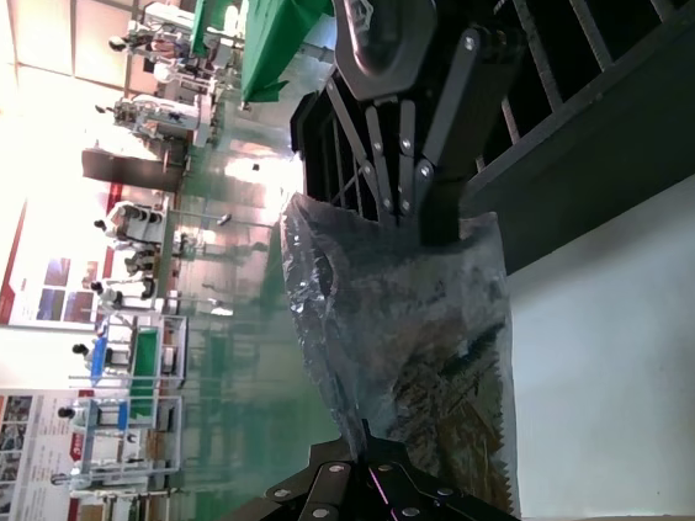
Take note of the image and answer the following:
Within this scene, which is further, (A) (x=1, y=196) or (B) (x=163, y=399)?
(A) (x=1, y=196)

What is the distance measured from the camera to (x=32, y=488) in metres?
6.080

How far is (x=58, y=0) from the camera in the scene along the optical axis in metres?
5.935

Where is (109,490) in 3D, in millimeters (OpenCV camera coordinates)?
(-2866, 2769, 5699)

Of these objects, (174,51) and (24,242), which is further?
(24,242)

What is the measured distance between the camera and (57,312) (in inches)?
272.11

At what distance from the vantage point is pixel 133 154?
24.327 ft

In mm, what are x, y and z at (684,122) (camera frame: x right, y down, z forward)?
(220, -90, 318)

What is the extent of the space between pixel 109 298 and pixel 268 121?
3.582 m

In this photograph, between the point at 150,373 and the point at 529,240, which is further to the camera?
the point at 150,373

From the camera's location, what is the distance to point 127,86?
720.0 centimetres

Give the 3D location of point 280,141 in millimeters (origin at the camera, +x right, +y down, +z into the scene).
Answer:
(-550, -978, 3940)

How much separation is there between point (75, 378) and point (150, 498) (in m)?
1.773

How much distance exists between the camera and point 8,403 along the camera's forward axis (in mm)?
6299

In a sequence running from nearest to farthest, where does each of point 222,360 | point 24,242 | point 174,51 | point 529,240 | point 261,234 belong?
point 529,240, point 261,234, point 222,360, point 174,51, point 24,242

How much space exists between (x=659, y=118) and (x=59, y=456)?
7.692m

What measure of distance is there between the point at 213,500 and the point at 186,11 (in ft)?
17.068

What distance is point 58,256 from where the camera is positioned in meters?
7.161

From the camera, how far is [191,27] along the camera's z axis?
5266mm

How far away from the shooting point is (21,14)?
6040 mm

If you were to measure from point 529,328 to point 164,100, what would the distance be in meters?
6.592

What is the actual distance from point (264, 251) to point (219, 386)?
5.483 feet

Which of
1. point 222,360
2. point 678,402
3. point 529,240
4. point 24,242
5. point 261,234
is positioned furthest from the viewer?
point 24,242
